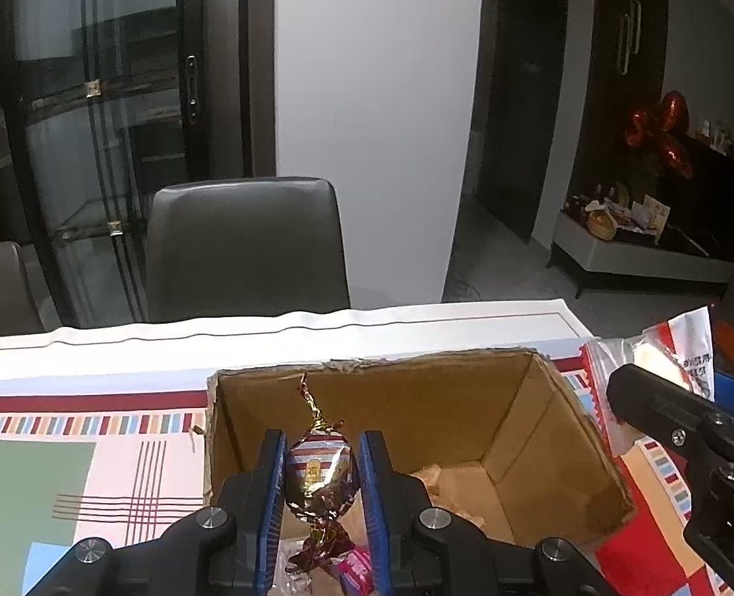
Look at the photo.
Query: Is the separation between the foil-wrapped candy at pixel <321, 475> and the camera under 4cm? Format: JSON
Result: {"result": false}
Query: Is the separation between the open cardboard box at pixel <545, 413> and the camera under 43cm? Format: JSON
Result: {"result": true}
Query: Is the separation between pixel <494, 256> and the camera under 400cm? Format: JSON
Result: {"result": true}
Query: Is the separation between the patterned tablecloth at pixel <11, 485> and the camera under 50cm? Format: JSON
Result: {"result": true}
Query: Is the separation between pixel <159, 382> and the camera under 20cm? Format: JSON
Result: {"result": false}
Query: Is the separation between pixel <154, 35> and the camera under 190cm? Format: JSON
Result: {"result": true}
